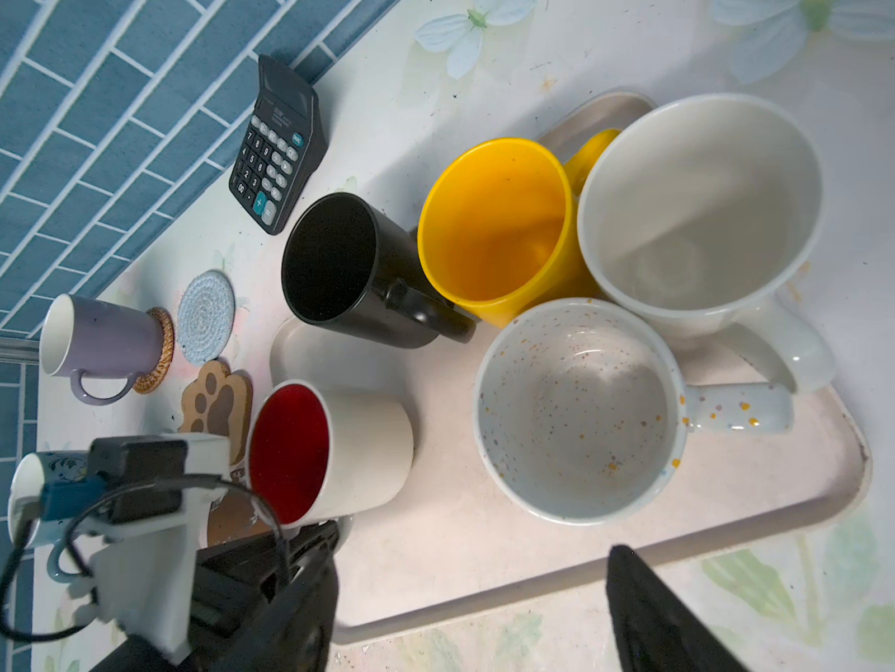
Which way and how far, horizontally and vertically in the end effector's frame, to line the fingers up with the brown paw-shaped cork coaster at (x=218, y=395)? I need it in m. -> 0.275 m left / 0.145 m down
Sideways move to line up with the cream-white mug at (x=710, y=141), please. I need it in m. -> 0.106 m right
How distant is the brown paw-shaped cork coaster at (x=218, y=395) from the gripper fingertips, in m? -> 0.431 m
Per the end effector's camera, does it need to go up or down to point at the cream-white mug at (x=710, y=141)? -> Up
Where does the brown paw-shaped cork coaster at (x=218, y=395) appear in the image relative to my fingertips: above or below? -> Above
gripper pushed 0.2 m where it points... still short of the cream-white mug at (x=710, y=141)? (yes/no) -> No
